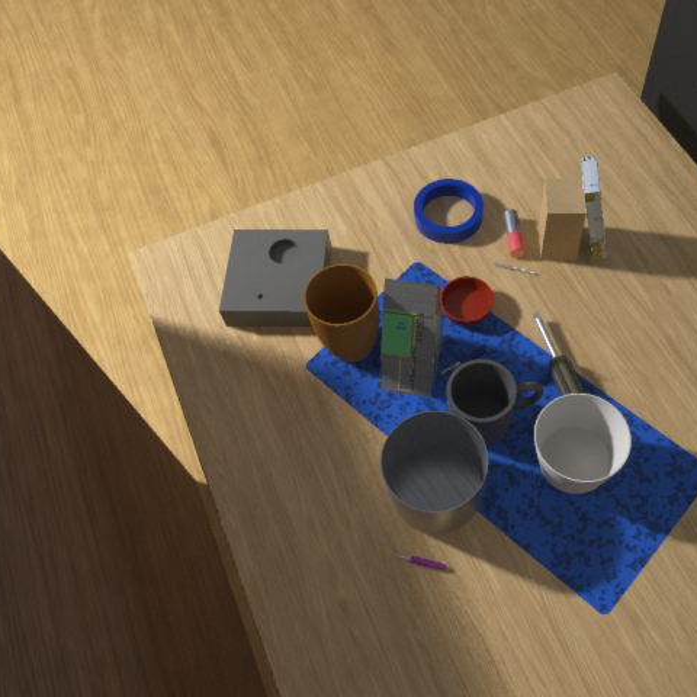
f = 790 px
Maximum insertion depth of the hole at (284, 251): 0.012 metres
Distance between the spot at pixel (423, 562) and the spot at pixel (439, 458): 0.128 metres
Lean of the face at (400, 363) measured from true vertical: 33°
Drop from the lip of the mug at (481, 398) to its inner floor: 0.076 metres
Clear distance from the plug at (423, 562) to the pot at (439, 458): 0.030 metres
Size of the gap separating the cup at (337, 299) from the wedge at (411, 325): 0.006 metres
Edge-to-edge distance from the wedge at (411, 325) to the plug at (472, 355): 0.006 metres
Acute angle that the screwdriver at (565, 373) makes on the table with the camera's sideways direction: 75°
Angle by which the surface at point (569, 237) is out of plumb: 0°
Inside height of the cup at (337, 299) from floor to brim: 0.113 metres
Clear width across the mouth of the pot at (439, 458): 0.115 metres
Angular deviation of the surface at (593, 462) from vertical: 90°
